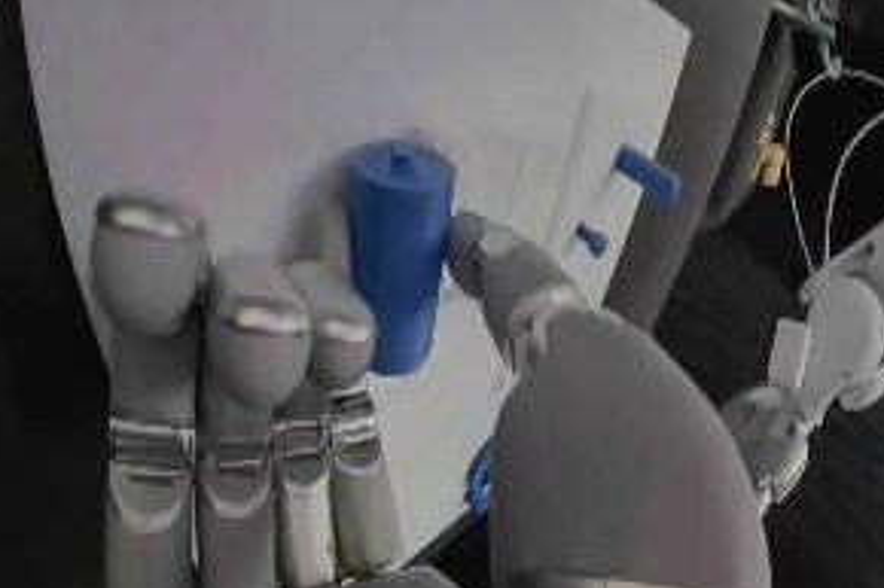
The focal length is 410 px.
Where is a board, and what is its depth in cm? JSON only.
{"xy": [263, 7], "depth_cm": 8.5}
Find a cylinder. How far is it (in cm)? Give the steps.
Pixel: (394, 248)
Endpoints: (352, 257), (446, 257)
Span in the image = 446 - 352 = 94 px
True span ≈ 2.8 cm
Depth = focal length * true span / span in the image = 410 * 2.8 / 94 = 12.2 cm
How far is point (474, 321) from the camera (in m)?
0.21
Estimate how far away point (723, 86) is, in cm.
35.4
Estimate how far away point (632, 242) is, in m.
0.35
